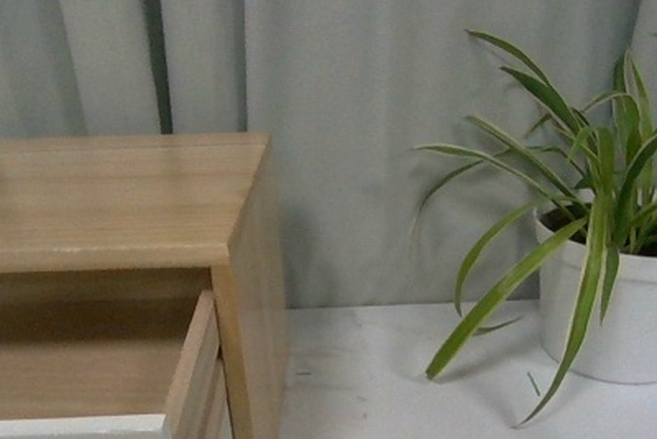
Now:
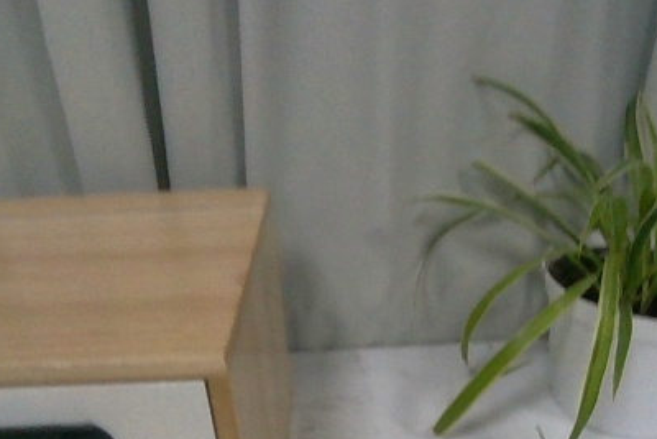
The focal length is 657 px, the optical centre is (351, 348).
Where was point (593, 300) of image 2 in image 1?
[581, 242]
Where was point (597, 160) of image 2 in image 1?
[585, 116]
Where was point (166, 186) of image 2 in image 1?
[169, 132]
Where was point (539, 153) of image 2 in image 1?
[530, 108]
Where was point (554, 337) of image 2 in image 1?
[544, 290]
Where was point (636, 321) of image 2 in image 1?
[623, 258]
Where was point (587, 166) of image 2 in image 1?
[575, 120]
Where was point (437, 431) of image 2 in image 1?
[430, 375]
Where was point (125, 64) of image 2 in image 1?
[132, 10]
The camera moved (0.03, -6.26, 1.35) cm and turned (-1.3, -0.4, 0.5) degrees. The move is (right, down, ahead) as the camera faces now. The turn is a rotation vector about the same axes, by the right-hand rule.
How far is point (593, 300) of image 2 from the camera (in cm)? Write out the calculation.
Same point in image 1: (581, 242)
Lens distortion: small
Corrected for the turn = (581, 242) rotated by (1.3, 0.4, -0.5) degrees = (586, 224)
Shift in y = 224 - 300 = -76 px
Pixels from centre = 224 - 348 = -124 px
Depth = (focal length * move down - pixels from centre * move ahead) / shift = (657 * (-6.26) - (-124) * 1.35) / (-76) = (-4112.82 - (-167.4)) / (-76) = -3945.42 / (-76) = 51.9 cm
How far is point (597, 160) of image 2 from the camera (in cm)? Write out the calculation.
Same point in image 1: (585, 116)
Lens distortion: small
Corrected for the turn = (585, 116) rotated by (1.3, 0.4, -0.5) degrees = (590, 96)
Shift in y = 96 - 160 = -64 px
Pixels from centre = 96 - 348 = -252 px
Depth = (focal length * move down - pixels from centre * move ahead) / shift = (657 * (-6.26) - (-252) * 1.35) / (-64) = (-4112.82 - (-340.2)) / (-64) = -3772.62 / (-64) = 58.9 cm
